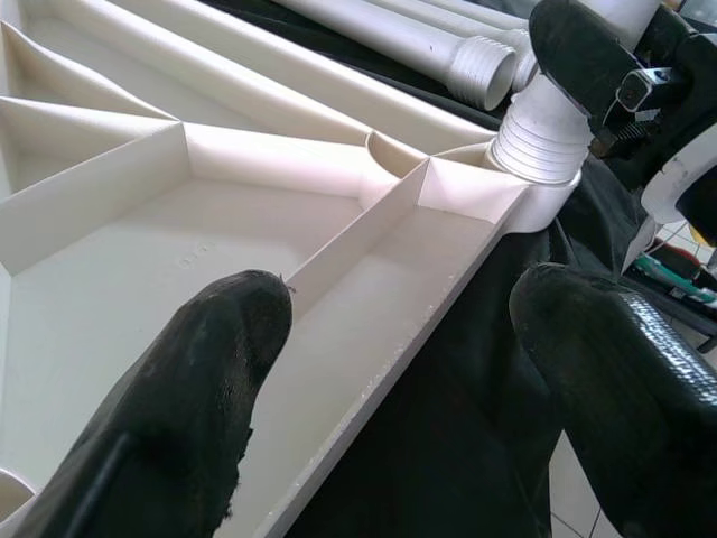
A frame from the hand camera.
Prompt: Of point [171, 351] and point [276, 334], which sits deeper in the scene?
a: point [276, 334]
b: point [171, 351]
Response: a

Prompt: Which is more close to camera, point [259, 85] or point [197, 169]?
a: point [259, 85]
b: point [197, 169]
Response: b

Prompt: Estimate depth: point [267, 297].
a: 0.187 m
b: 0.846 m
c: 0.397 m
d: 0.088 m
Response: d

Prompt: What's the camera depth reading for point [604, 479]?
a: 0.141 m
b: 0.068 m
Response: b

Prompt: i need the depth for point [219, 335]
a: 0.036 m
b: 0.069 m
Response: b

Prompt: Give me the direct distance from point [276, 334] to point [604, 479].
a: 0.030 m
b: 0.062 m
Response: b

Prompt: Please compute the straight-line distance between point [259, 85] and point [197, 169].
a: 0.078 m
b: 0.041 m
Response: a

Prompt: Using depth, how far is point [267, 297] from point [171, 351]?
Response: 0.026 m.

